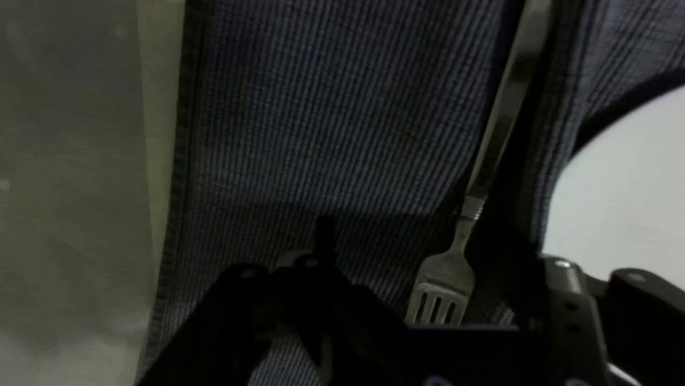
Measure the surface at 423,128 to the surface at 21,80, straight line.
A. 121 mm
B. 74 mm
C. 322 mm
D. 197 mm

D

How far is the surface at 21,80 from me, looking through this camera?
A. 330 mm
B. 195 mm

B

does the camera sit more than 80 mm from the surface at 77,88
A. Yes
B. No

A

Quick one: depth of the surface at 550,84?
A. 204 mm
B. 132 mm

B

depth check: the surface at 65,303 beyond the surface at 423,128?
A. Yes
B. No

A

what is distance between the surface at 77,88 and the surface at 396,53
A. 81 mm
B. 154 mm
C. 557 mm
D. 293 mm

B

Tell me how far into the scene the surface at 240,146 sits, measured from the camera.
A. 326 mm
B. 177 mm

B

